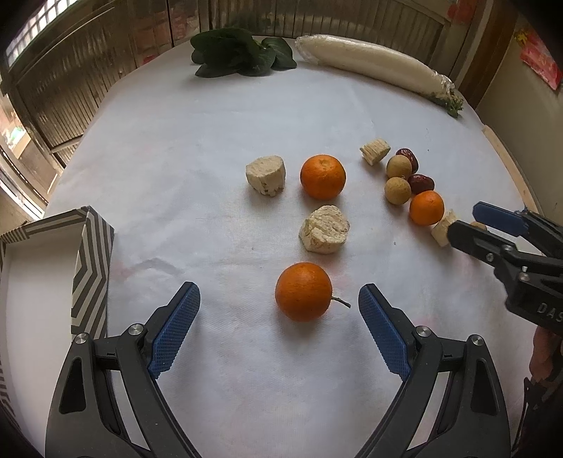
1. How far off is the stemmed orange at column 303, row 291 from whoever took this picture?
About 102 millimeters
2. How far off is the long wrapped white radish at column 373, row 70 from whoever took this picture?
About 269 millimeters
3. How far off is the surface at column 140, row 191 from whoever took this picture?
About 157 millimeters
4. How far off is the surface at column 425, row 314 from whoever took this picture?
About 124 millimeters
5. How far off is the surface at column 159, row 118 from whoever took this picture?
About 205 millimeters
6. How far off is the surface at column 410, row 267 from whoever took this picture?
About 141 millimeters
